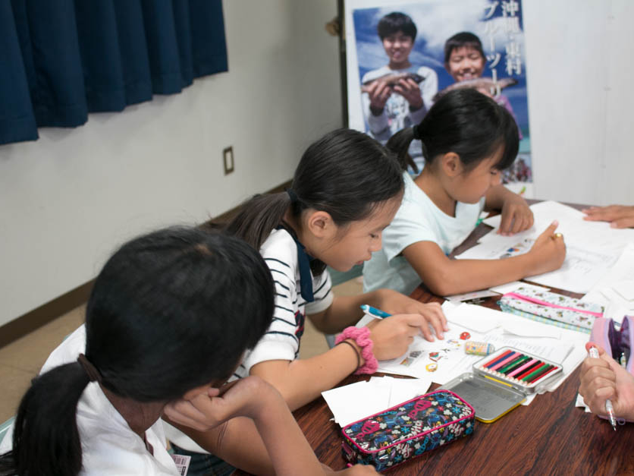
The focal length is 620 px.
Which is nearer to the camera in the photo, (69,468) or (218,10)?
(69,468)

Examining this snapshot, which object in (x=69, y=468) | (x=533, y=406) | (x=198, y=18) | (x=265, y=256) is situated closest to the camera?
(x=69, y=468)

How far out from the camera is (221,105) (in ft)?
11.9

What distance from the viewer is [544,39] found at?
8.64 ft

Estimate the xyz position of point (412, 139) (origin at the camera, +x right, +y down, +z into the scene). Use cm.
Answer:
(26, -27, 173)

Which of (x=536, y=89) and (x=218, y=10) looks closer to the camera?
(x=536, y=89)

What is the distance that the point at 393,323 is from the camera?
45.5 inches

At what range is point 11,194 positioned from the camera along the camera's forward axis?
8.22 ft

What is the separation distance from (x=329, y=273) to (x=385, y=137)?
1180mm

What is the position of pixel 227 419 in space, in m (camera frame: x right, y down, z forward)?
(-0.12, 0.24, 0.84)

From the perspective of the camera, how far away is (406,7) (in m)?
2.49

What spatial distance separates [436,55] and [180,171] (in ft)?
5.08

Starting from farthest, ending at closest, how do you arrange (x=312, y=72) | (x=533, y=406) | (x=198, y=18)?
1. (x=312, y=72)
2. (x=198, y=18)
3. (x=533, y=406)

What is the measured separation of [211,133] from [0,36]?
4.86ft

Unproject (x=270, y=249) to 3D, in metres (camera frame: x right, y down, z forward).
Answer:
(-0.09, 0.02, 1.18)

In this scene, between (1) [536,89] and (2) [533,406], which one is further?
(1) [536,89]

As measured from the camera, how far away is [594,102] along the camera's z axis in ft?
9.43

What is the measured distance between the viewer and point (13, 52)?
222cm

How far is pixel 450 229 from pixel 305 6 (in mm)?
3024

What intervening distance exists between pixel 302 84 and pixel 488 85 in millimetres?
2053

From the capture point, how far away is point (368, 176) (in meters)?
1.22

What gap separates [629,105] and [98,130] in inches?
98.1

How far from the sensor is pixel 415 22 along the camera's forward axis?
2.50 metres
